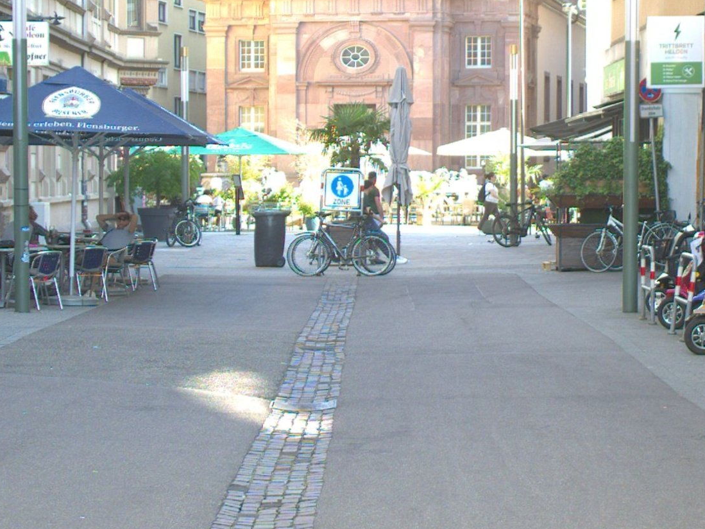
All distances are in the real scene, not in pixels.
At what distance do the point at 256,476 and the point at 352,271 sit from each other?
25.8 m

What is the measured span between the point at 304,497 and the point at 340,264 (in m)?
25.4

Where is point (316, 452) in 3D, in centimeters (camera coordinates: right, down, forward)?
(-23, 118, 1389)

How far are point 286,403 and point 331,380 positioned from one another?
1.69 meters

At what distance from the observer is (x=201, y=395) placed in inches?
663

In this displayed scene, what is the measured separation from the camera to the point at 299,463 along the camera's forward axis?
13203 mm

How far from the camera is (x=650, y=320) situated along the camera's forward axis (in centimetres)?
2494

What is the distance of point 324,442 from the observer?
568 inches

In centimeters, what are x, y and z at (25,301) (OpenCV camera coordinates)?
(-408, 46, 2741)

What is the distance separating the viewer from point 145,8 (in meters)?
57.3

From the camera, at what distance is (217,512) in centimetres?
1079

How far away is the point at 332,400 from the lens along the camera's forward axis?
56.6 ft

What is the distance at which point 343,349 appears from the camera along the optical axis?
841 inches

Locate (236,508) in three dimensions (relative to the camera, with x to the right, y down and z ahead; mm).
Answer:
(-586, 1224, 11106)

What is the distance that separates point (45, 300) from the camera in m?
26.5

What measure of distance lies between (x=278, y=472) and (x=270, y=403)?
4001mm
